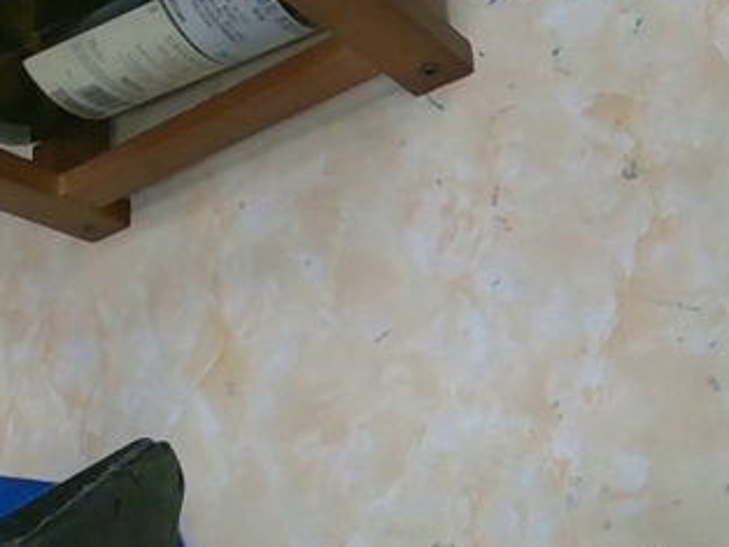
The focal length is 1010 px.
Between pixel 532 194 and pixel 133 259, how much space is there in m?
0.224

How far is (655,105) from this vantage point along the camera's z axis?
14.29 inches

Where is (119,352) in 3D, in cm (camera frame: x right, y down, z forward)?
(-11.9, 4.0, 50.6)

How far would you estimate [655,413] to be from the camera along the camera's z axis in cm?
33.1

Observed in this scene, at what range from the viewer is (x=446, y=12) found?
43.6cm

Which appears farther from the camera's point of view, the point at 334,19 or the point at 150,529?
the point at 334,19

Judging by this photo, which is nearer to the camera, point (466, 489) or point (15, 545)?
point (15, 545)

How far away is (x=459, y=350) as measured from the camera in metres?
0.386

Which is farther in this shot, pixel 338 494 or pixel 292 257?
pixel 292 257

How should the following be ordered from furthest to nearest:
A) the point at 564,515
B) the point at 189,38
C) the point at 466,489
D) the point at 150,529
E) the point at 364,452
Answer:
the point at 189,38, the point at 364,452, the point at 466,489, the point at 564,515, the point at 150,529

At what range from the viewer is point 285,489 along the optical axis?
1.376 feet

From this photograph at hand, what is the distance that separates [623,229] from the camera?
357mm

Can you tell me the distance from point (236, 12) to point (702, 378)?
242 mm

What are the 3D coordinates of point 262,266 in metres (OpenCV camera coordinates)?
(-0.045, -0.003, 0.462)

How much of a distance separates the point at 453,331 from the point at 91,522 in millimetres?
279

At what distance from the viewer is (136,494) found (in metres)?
0.133

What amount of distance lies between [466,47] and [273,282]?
0.132m

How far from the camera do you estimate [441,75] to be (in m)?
0.420

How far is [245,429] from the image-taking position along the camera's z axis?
17.40 inches

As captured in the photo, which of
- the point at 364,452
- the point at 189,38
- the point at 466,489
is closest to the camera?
the point at 466,489

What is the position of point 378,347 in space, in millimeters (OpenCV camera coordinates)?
(6, 31, 410)

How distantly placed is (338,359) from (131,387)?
0.125 metres

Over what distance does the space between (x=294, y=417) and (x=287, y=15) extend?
0.551 feet
